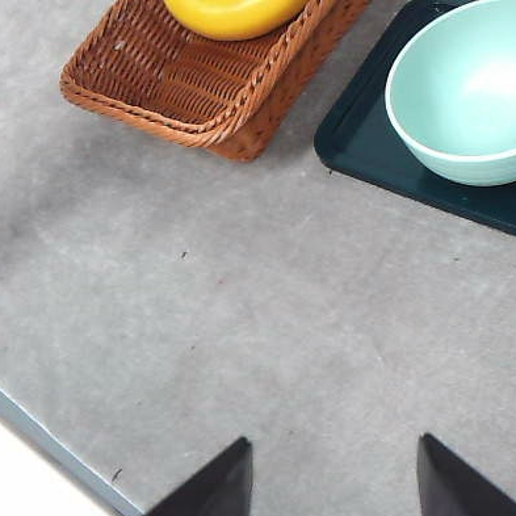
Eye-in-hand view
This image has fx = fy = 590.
To line the gripper up with the bowl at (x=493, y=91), it should move 4.1 in right and 2.6 in up.
The fingertips would draw level with the bowl after a forward move of 12.2 in.
